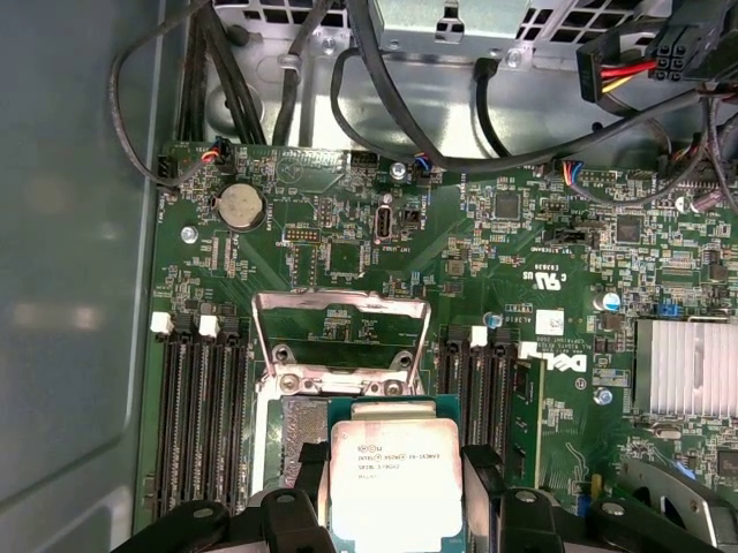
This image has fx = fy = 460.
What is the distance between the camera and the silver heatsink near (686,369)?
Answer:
196mm
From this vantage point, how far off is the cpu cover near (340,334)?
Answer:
209mm
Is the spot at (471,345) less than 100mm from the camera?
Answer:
no
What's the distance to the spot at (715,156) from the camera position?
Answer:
204mm
